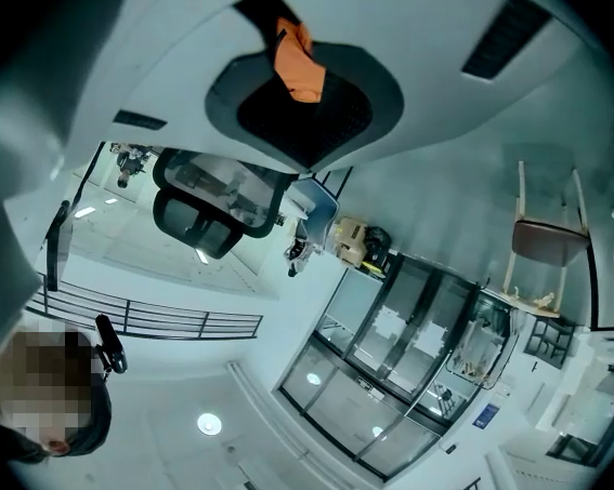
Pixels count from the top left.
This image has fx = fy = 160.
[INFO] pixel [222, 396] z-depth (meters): 2.80
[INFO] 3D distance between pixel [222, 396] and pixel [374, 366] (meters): 3.67
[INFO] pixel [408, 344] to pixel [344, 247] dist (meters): 2.19
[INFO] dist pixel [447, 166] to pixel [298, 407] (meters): 5.16
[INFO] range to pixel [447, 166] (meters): 0.91
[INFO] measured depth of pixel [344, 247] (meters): 2.97
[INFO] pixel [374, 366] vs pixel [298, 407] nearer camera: pixel [374, 366]
